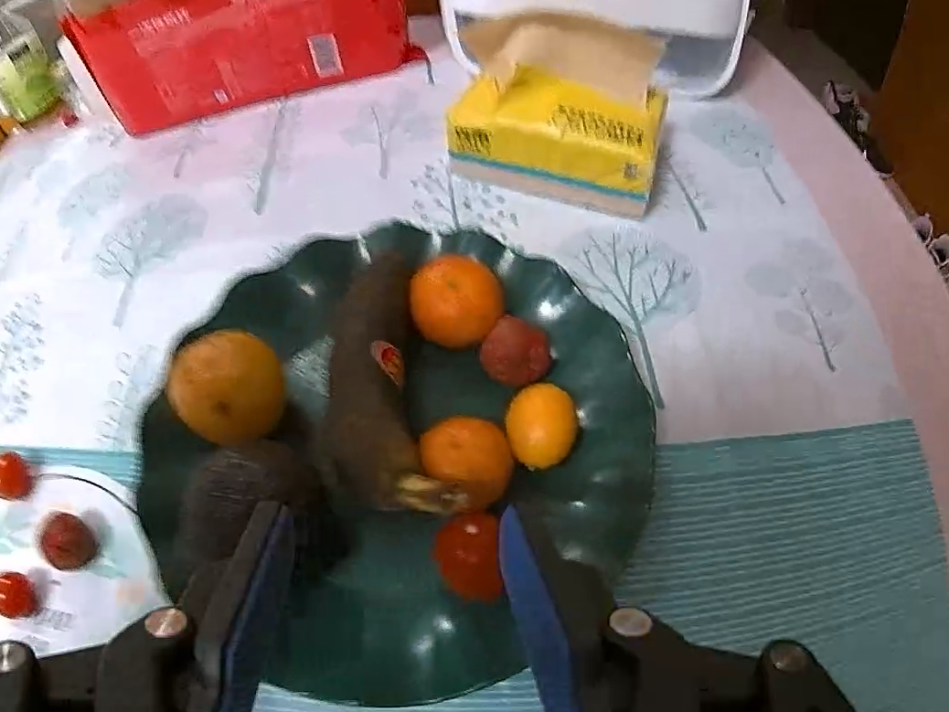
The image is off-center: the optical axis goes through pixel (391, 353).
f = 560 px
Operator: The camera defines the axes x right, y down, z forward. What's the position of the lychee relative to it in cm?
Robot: (5.4, -0.8, 24.7)
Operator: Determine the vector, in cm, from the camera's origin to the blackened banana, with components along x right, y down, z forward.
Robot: (-1.2, 1.6, 22.6)
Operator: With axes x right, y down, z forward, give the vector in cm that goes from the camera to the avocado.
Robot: (-6.0, 4.4, 19.8)
